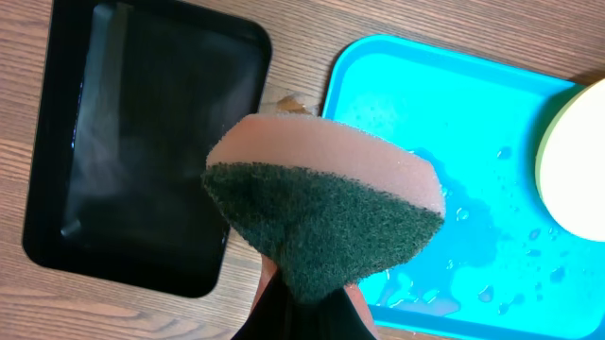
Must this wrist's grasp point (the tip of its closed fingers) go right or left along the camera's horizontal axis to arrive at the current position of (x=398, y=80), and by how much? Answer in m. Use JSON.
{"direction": "right", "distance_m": 0.099}

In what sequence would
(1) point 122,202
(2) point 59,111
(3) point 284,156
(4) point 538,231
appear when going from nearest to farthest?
(3) point 284,156
(2) point 59,111
(1) point 122,202
(4) point 538,231

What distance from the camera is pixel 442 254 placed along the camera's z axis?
352mm

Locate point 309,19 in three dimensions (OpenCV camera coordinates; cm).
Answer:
(0.6, -15.1, 30.4)

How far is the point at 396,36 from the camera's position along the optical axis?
1.018 ft

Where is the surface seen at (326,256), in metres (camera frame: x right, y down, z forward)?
(0.005, 0.019, 0.068)

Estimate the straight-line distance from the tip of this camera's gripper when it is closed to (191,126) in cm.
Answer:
25.9

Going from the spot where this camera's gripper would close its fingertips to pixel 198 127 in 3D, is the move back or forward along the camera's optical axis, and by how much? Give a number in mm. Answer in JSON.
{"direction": "forward", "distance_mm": 219}

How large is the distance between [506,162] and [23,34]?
0.511 metres

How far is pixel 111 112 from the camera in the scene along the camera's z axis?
308mm

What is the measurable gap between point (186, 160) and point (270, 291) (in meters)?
0.275

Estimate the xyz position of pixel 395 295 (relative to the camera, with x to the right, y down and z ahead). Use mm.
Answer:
(108, 146, 360)

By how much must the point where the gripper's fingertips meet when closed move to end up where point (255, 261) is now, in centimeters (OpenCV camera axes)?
(-5.3, 6.8, 25.1)

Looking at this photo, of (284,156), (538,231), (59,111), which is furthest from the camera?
(538,231)

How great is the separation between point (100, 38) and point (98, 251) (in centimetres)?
22.1

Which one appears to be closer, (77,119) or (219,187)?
(219,187)

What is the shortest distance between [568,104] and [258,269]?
14.67 inches

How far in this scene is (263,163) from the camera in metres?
0.060

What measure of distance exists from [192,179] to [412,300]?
11.35 inches

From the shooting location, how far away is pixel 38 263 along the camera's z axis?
0.291 meters

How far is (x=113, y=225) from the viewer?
329mm

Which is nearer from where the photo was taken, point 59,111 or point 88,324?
point 59,111

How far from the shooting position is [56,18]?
0.258m

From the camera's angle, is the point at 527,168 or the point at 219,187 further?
the point at 527,168

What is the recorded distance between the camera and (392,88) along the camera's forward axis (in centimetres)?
31.7

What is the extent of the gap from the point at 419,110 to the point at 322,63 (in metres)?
0.113

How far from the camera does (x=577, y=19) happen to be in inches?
12.45
